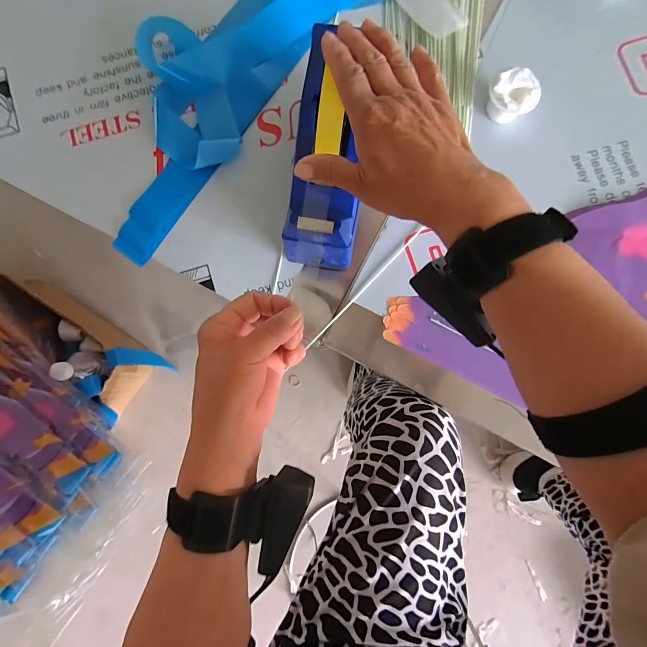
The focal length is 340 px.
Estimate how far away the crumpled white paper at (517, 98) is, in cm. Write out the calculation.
Opposite edges: (511, 68), (511, 122)
Actual size ~ 6.1 cm
Size in the image = 122 - 68 = 54 px
Distance from the camera = focal length * actual size / size in the image = 340 * 6.1 / 54 = 38.4 cm
